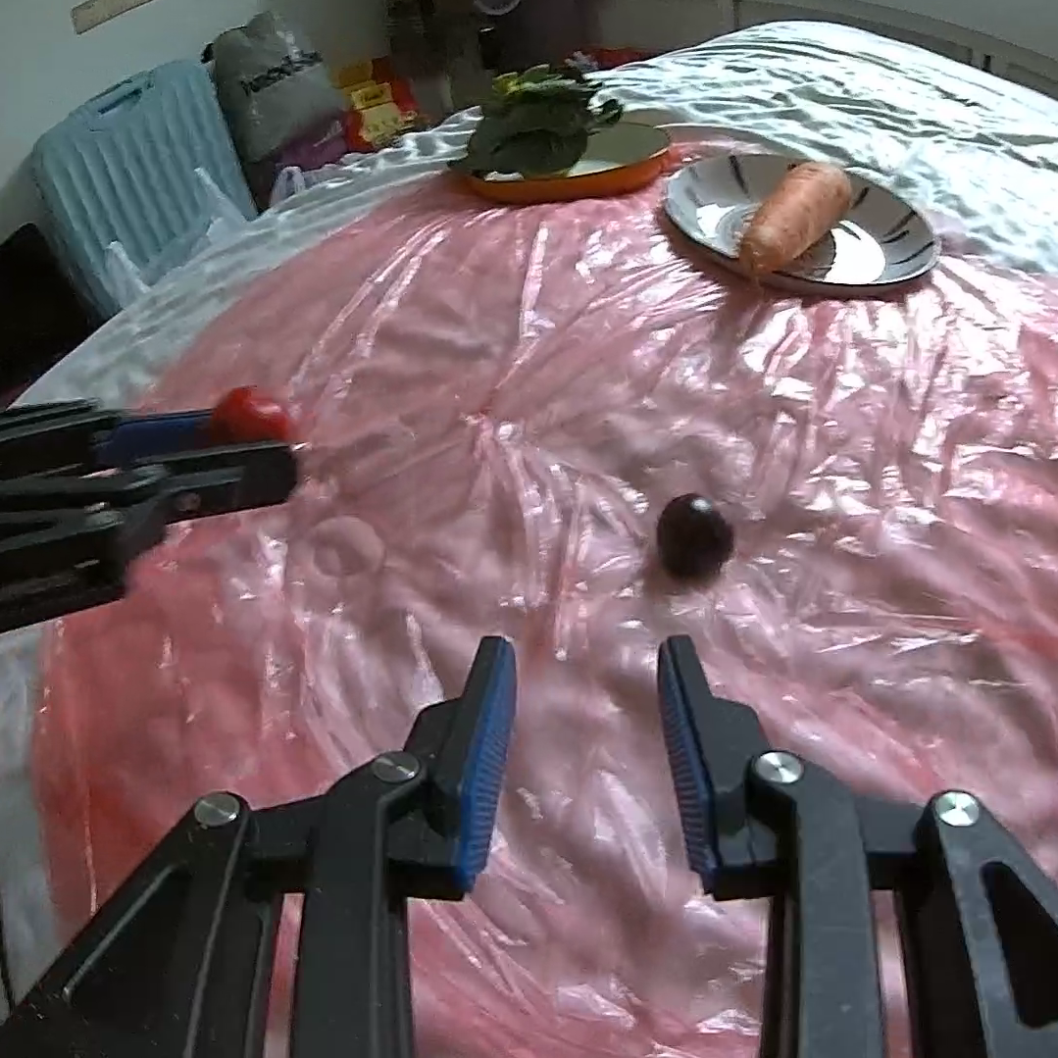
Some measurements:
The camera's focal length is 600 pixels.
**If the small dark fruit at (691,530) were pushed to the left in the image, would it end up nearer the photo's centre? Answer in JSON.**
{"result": "yes"}

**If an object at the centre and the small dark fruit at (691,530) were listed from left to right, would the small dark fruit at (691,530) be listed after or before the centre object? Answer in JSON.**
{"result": "after"}

